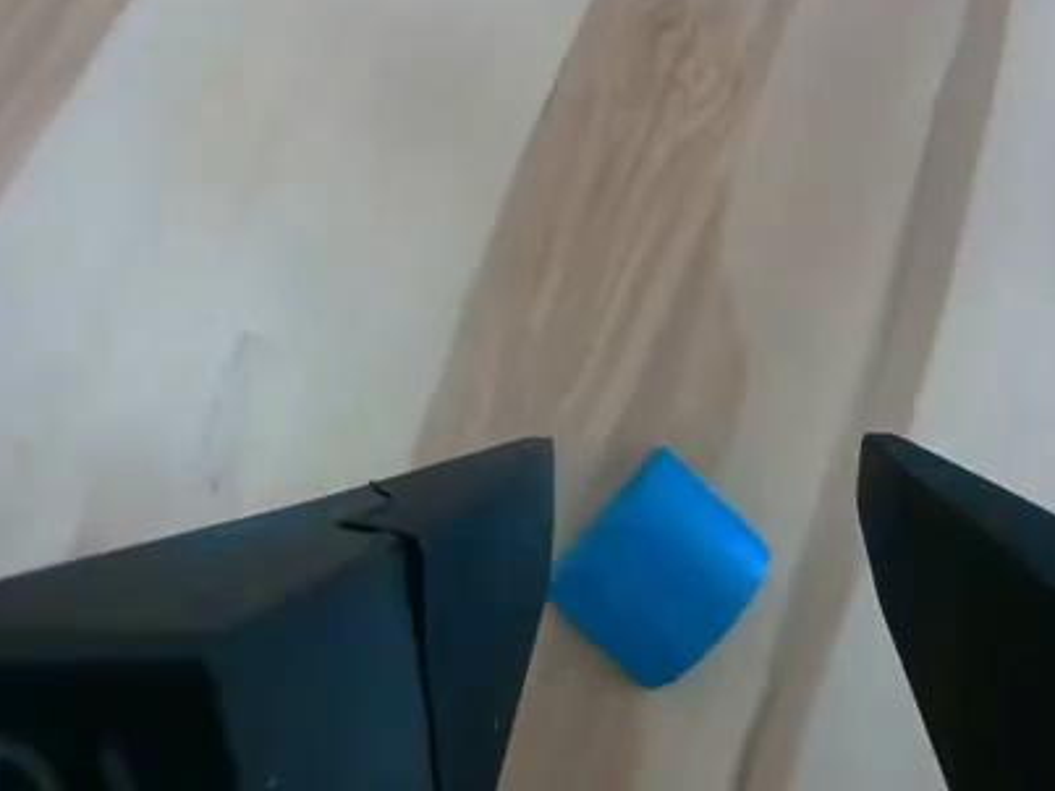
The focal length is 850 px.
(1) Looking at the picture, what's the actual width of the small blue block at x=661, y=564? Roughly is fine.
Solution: 4 cm
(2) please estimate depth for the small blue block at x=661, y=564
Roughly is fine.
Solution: 16 cm
